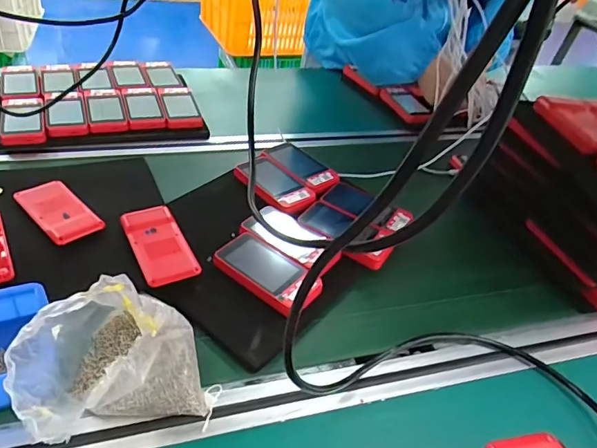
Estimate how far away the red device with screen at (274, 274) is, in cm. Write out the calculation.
Edges: (227, 243), (310, 304)
Real size ≈ 11.6 cm
Size in the image = sqrt((310 - 227)^2 + (304 - 243)^2) = 103 px
Focal length ≈ 450 px
Depth = focal length * real size / size in the image = 450 * 11.6 / 103 = 50.7 cm
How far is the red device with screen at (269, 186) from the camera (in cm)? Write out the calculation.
Edges: (241, 163), (306, 208)
Real size ≈ 11.4 cm
Size in the image = sqrt((306 - 241)^2 + (208 - 163)^2) = 79 px
Depth = focal length * real size / size in the image = 450 * 11.4 / 79 = 64.9 cm
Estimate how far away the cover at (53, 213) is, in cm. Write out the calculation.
Edges: (13, 195), (104, 227)
Real size ≈ 11.9 cm
Size in the image = sqrt((104 - 13)^2 + (227 - 195)^2) = 96 px
Depth = focal length * real size / size in the image = 450 * 11.9 / 96 = 55.8 cm
